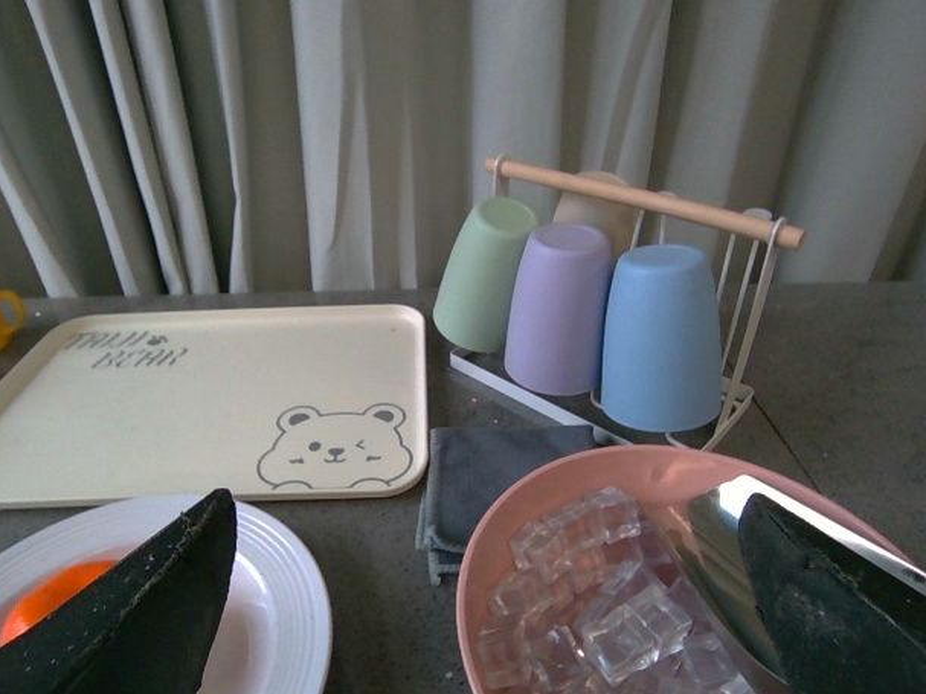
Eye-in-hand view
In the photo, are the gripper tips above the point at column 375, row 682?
yes

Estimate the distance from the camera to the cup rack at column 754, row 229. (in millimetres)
379 mm

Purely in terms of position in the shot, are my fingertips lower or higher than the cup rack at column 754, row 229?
lower

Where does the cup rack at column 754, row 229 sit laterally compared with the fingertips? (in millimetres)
right: 190 mm

